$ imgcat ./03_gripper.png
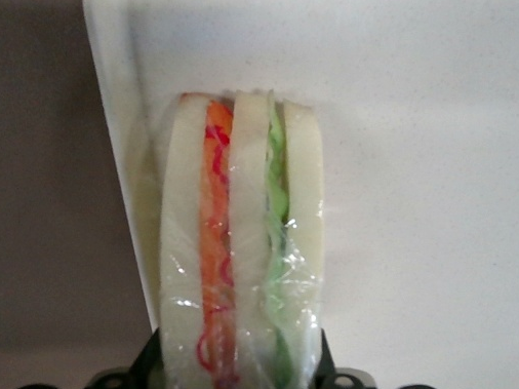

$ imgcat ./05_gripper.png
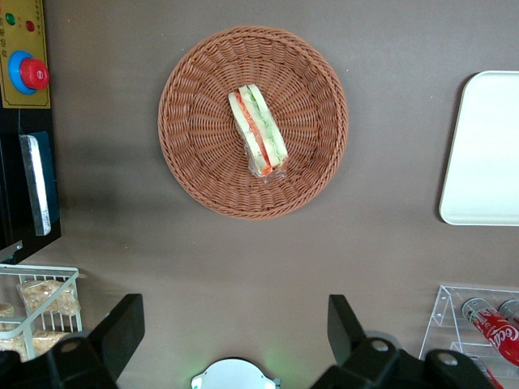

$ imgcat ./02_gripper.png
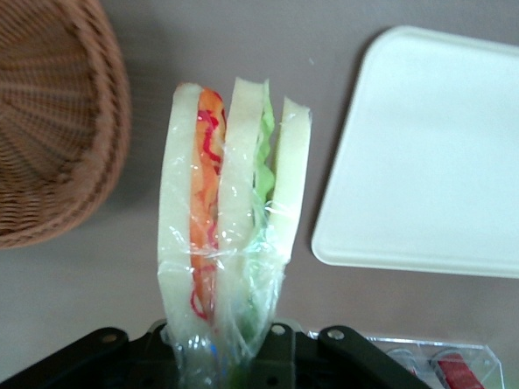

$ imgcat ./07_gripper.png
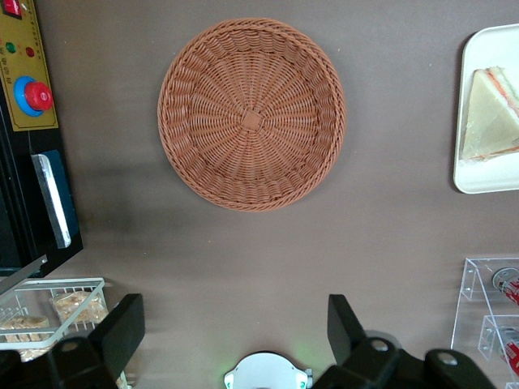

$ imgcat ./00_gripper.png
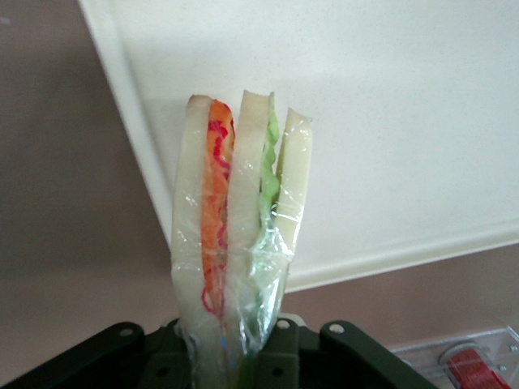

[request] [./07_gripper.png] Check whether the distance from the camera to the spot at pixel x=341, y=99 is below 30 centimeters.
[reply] no
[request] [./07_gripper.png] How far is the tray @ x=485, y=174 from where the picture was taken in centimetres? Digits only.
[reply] 54.9
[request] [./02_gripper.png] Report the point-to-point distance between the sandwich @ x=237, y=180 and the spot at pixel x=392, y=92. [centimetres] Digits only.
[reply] 27.6
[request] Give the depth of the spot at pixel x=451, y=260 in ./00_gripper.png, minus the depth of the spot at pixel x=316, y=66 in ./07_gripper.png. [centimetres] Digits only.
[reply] -16.3
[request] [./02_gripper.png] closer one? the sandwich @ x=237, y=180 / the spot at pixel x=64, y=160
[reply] sandwich @ x=237, y=180
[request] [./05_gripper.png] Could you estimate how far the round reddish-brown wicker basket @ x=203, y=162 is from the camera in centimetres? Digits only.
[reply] 54.8
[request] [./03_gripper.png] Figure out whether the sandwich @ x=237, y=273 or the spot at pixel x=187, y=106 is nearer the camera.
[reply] sandwich @ x=237, y=273
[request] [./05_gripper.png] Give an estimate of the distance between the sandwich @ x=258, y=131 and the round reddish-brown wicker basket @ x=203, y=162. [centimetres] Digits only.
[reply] 13.9
